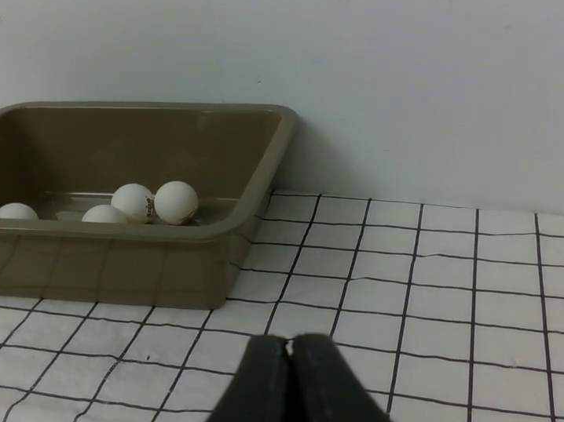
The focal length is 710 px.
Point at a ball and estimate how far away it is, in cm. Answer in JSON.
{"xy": [176, 199], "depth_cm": 63.4}
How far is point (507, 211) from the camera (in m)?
0.632
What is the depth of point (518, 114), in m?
0.585
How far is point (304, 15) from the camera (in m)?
0.604
